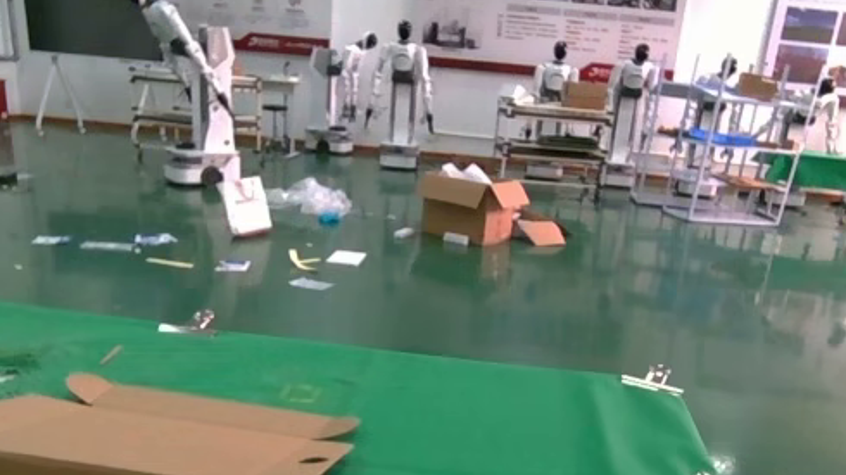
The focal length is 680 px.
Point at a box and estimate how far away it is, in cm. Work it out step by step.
Location: (465, 208)
Endpoints: (423, 205), (514, 215)
Apparent size = √((514 − 423)² + (215 − 205)²) = 92 px
Physical size ≈ 60.3 cm
Distance = focal length × physical size ÷ apparent size = 680 × 60.3 ÷ 92 = 445.7 cm
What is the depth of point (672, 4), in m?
5.85
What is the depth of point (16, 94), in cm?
635.9
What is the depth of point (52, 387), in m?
0.68
